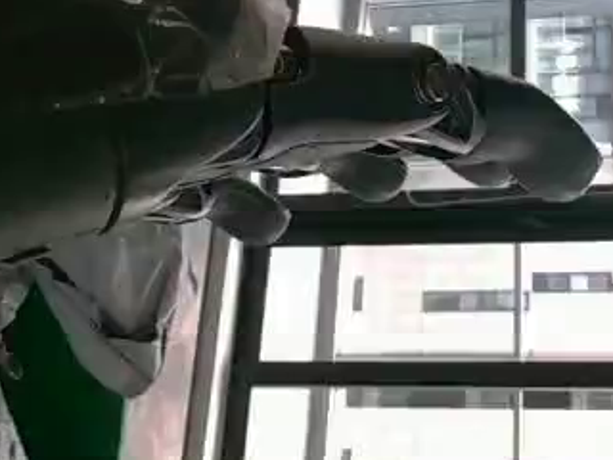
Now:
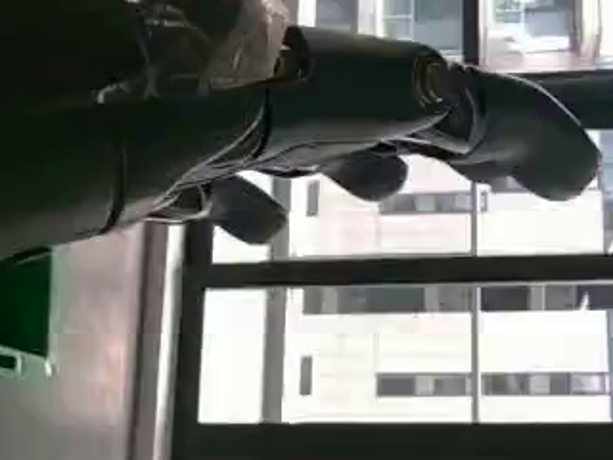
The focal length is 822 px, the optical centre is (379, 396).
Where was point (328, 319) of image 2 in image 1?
[369, 412]
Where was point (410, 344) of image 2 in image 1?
[451, 438]
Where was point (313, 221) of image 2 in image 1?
[358, 317]
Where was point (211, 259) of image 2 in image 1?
[259, 358]
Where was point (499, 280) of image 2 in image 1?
[541, 386]
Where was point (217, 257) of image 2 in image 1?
[265, 356]
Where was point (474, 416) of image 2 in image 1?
out of view
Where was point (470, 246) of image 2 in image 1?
[513, 348]
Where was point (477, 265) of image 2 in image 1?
[520, 369]
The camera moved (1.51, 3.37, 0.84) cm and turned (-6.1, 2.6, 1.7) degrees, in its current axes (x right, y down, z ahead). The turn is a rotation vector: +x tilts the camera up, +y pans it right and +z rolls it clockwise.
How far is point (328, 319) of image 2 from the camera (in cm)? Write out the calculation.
Same point in image 1: (369, 412)
Lens distortion: small
With the camera's turn undone = (369, 412) rotated by (6.1, -2.6, -1.7) degrees = (331, 325)
Parallax in y = 325 - 319 = 6 px, too small to triangulate
Estimated depth ≈ 278.8 cm
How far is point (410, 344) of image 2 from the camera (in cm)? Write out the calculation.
Same point in image 1: (451, 438)
Lens distortion: small
With the camera's turn undone = (451, 438) rotated by (6.1, -2.6, -1.7) degrees = (413, 349)
Parallax in y = 349 - 344 = 5 px, too small to triangulate
Estimated depth ≈ 272.9 cm
